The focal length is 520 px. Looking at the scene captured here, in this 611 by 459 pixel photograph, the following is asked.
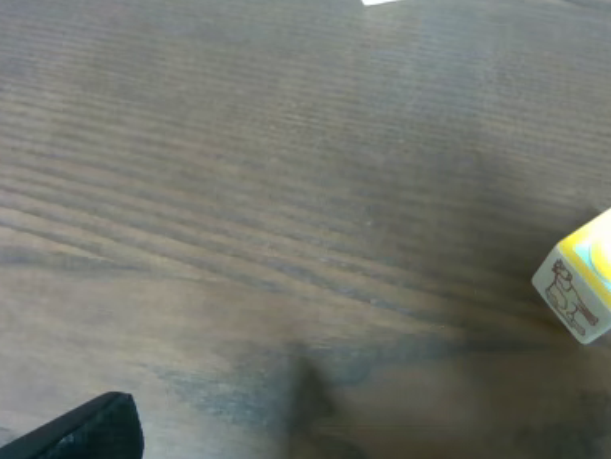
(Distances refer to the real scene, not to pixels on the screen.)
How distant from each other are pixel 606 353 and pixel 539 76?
0.427 ft

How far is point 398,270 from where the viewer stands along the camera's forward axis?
0.193 m

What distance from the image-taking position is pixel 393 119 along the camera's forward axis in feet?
0.743

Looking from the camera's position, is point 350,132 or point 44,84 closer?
point 350,132

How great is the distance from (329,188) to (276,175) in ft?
0.075

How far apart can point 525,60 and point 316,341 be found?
164 millimetres

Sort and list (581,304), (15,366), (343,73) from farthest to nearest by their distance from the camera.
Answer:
1. (343,73)
2. (15,366)
3. (581,304)

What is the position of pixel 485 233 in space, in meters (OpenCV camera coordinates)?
(0.070, 0.002, 0.197)

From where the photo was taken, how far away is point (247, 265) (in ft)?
0.660

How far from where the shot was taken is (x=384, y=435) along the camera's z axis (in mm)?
167

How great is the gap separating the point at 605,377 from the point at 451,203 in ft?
0.280

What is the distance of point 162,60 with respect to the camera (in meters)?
0.255

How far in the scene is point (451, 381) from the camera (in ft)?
0.566

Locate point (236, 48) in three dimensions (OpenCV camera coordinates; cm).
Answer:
(-3.2, -8.6, 25.5)

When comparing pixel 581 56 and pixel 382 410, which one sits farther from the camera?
pixel 581 56

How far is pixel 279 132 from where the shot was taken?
0.229 metres

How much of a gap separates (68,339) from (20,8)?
0.593 ft

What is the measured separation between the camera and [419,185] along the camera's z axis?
0.210 meters

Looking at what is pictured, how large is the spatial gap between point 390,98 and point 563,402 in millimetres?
144

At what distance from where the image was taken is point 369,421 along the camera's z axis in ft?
0.557

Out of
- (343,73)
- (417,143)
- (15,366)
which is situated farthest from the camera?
(343,73)

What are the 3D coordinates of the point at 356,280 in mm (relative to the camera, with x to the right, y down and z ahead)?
(20, 19, 193)

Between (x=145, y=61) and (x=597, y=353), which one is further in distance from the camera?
(x=145, y=61)
